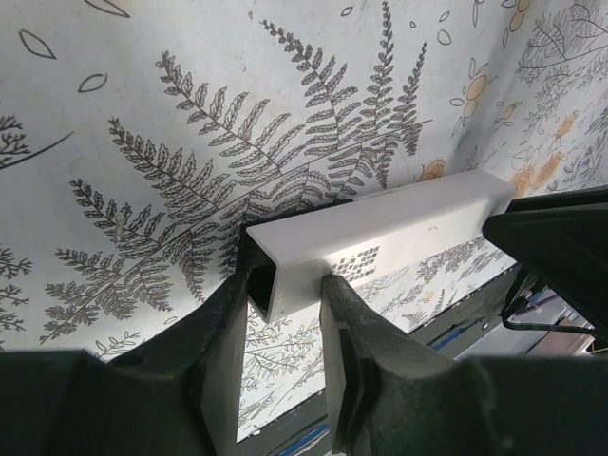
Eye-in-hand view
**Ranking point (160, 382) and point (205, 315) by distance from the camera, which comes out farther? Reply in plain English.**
Point (205, 315), I'd say.

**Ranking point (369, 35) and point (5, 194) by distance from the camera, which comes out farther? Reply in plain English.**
Point (369, 35), I'd say.

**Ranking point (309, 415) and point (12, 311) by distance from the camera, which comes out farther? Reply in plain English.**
Point (309, 415), I'd say.

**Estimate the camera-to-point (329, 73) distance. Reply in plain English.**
Approximately 12.8 centimeters.

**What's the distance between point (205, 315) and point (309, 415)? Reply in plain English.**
Best guess: 22.6 centimeters.

